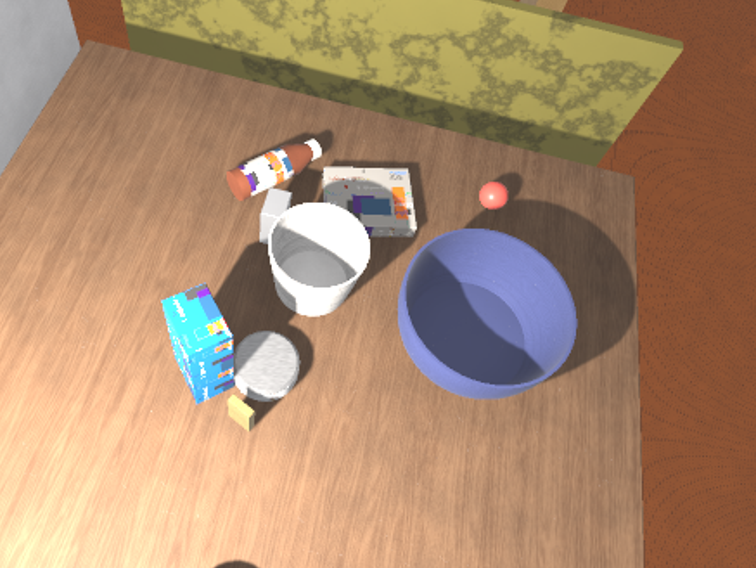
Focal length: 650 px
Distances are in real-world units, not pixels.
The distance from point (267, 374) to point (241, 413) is 2.6 inches.
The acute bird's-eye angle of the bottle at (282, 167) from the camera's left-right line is 37°.
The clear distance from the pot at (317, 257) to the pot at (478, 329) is 2.0 inches.
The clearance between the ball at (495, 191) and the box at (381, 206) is 4.3 inches.
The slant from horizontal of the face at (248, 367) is 1°.
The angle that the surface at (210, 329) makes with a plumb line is 90°.
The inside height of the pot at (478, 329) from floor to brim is 3.9 inches.
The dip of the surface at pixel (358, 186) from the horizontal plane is 0°.
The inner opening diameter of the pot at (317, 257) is 4.9 inches.
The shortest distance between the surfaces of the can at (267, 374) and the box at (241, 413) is 0.9 inches.
